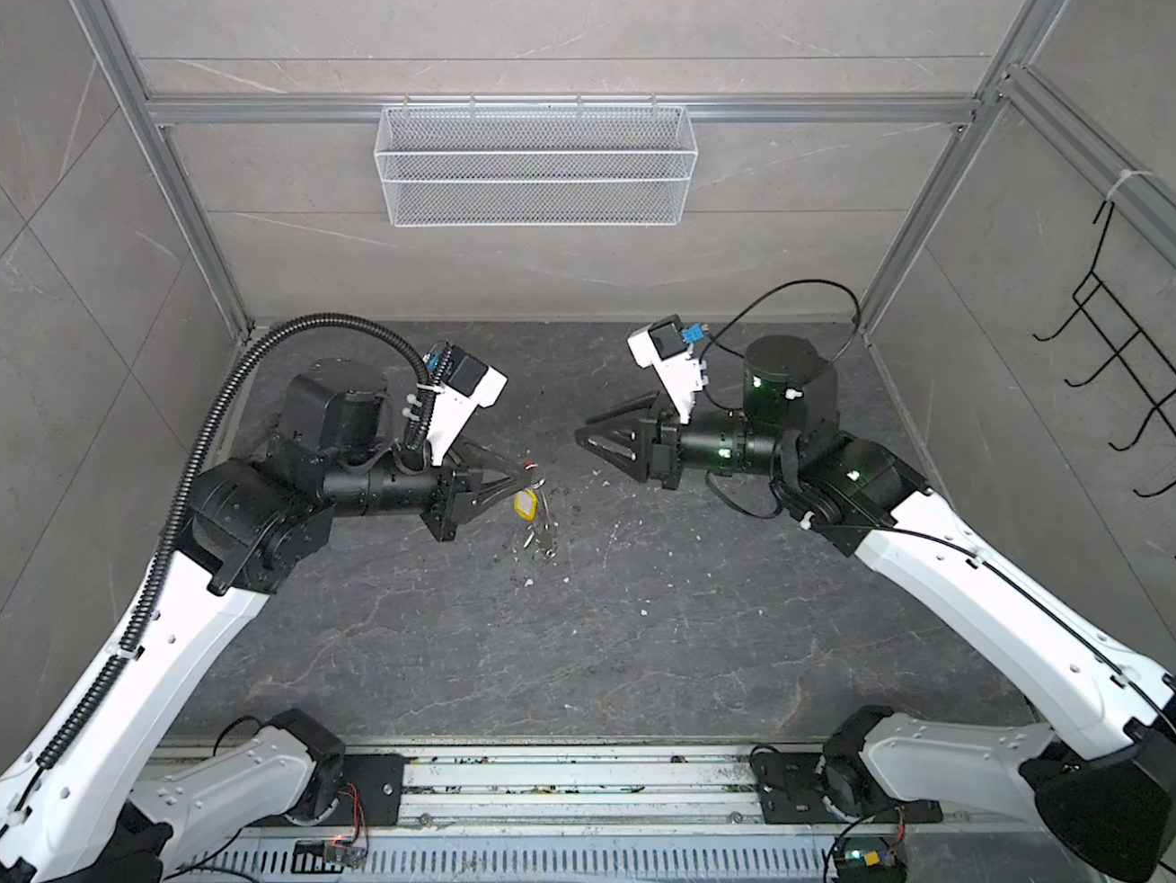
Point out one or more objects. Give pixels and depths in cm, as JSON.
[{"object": "white wire mesh basket", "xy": [576, 173], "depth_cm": 90.0}, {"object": "aluminium frame profiles", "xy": [1017, 88], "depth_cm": 87.3}]
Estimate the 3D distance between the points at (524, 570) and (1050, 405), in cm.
73.1
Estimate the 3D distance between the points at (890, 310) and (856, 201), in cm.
25.5
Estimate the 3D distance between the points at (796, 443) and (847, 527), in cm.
7.3
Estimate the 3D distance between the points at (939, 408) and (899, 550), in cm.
74.3
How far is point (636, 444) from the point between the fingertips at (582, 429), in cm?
6.8
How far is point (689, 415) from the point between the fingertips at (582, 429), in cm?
10.9
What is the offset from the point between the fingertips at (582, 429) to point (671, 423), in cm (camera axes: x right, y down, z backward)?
7.0, -1.1, 8.5
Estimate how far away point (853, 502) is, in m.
0.494
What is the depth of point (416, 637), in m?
0.866
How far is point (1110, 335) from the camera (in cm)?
76.8
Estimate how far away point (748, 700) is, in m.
0.816
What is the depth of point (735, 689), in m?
0.825
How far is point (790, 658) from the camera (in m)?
0.852
